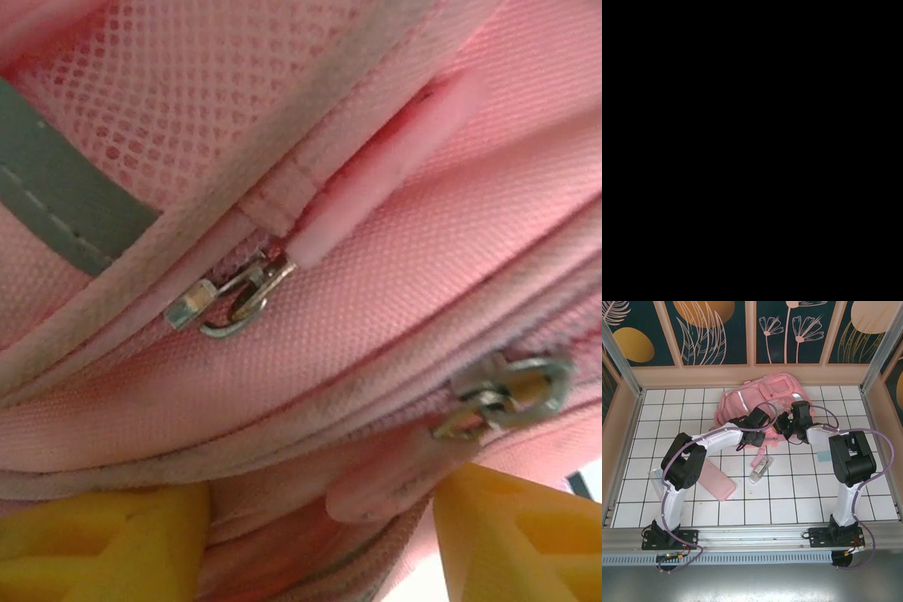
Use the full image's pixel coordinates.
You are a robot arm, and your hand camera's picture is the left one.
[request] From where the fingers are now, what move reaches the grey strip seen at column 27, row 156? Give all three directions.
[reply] left 41 mm, up 60 mm and forward 1 mm
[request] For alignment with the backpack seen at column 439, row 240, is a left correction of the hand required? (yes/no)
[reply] no
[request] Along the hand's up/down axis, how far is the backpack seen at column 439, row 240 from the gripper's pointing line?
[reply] up 50 mm
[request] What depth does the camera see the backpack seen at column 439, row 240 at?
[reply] 66 mm
